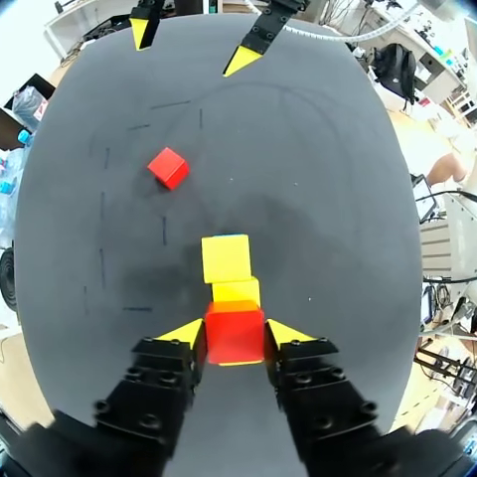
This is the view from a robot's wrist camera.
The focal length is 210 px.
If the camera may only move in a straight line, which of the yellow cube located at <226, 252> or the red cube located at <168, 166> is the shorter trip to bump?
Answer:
The yellow cube.
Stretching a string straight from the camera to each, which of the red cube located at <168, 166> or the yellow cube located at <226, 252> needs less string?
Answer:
The yellow cube.
